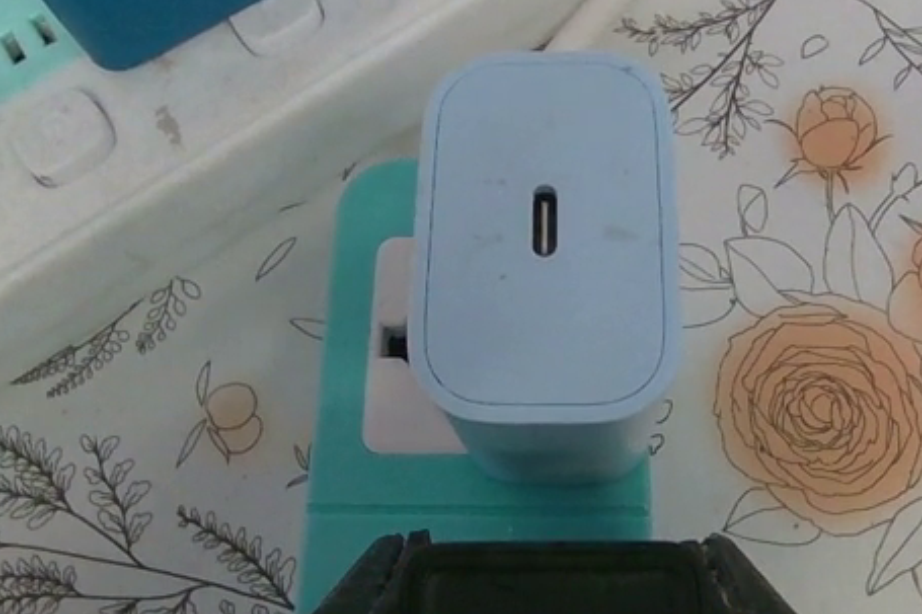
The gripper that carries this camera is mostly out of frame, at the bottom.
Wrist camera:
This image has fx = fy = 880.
**Question:** hand lined up w/ the teal power strip at pixel (377, 493) to within 0.01 m? (yes/no)
**Answer:** No.

